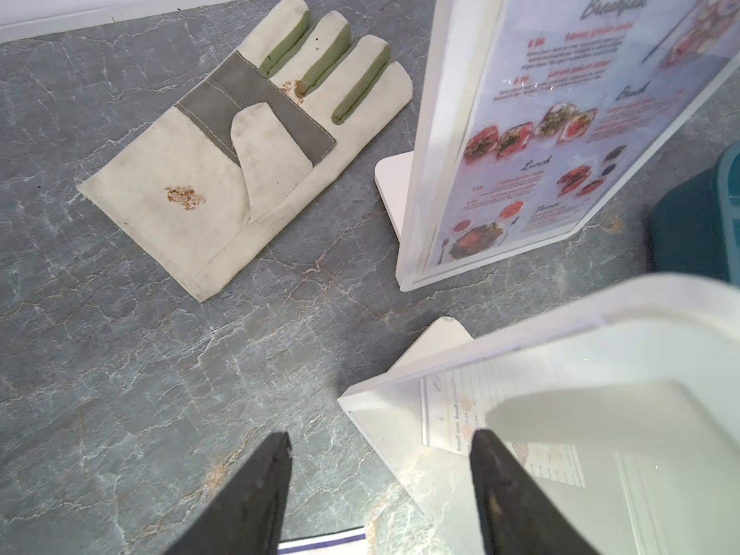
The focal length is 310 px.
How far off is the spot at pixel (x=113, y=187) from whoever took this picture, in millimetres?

243 mm

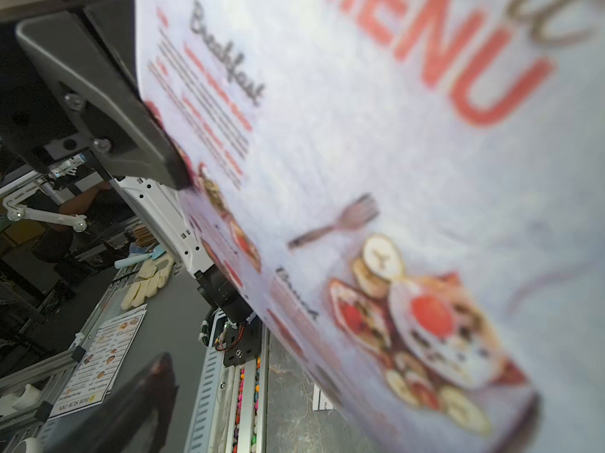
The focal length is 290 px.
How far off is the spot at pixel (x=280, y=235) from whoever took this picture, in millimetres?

71 mm

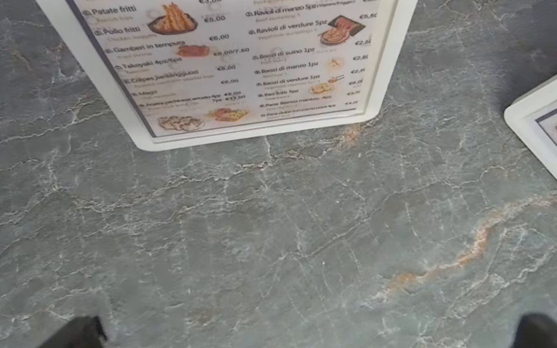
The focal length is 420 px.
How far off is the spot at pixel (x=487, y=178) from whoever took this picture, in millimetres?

308 mm

